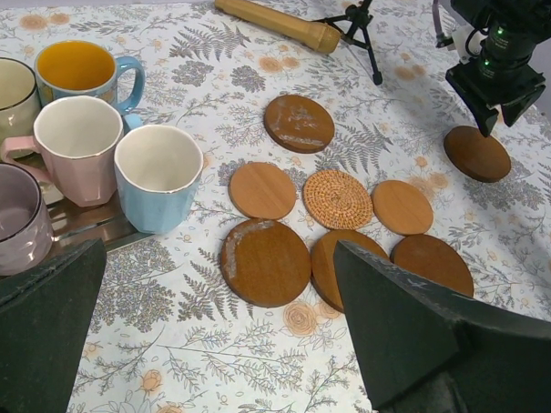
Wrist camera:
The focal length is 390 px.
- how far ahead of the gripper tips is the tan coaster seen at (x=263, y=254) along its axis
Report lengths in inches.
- 6.6 inches.
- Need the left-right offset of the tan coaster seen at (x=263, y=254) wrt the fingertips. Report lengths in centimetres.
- Right by 4.9 centimetres.
